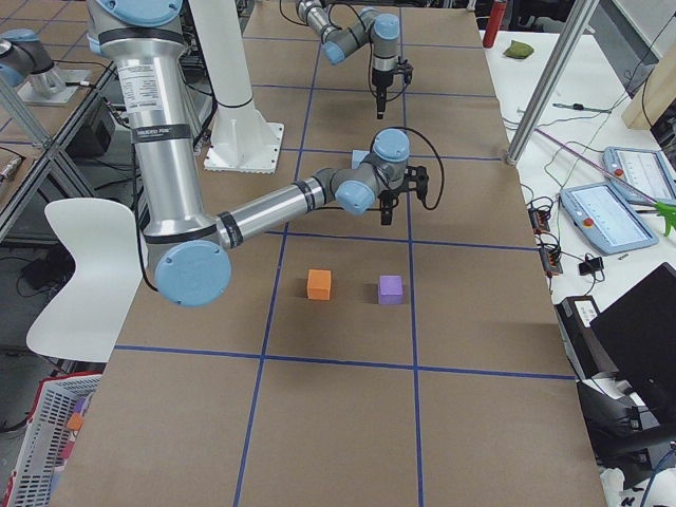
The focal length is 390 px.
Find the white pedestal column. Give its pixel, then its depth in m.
(241, 137), 1.364 m
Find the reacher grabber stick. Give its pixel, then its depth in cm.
(668, 208), 134.1 cm
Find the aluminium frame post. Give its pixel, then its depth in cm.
(578, 24), 102.0 cm
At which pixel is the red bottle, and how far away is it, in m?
(494, 22), 1.987 m
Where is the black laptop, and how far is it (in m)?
(638, 331), 0.862 m
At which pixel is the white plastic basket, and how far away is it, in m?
(38, 463), 1.490 m
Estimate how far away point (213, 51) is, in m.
1.116
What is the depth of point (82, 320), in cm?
149.6
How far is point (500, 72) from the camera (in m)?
1.964
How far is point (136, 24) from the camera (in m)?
0.527
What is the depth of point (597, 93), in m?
1.870
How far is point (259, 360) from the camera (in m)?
1.016
